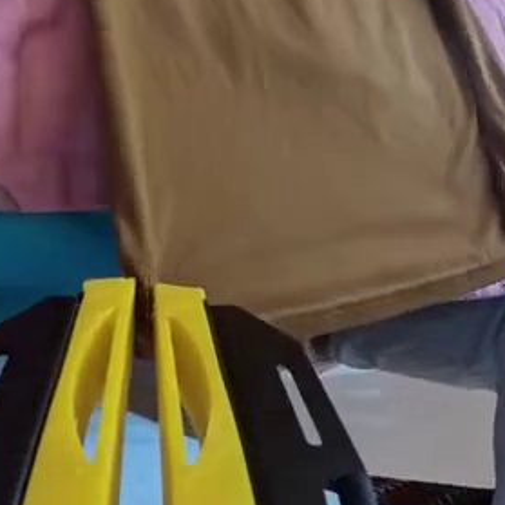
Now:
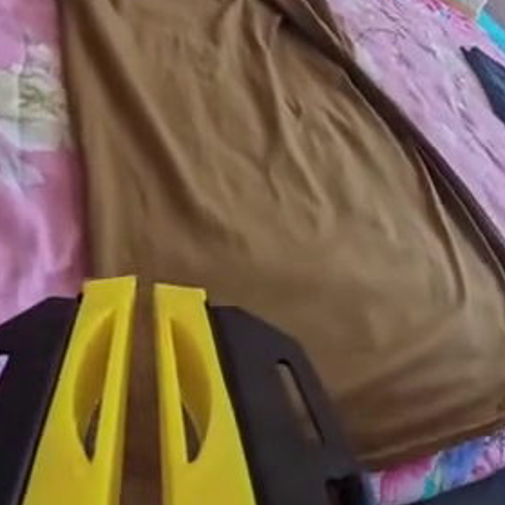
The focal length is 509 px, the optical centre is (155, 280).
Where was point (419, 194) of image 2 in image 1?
[433, 7]
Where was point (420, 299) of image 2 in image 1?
[427, 109]
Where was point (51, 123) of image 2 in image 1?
out of view
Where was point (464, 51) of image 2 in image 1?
out of view
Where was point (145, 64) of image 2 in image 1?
out of view
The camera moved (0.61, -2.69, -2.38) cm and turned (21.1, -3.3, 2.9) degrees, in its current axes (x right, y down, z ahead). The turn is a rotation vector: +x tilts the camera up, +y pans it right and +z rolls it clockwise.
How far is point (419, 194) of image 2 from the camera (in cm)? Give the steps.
Match in image 1: (433, 7)
Lens distortion: too large to triangulate
Estimated depth ≈ 44.4 cm
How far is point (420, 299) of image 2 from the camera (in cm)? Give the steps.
Match in image 1: (427, 109)
Lens distortion: too large to triangulate
Estimated depth ≈ 35.9 cm
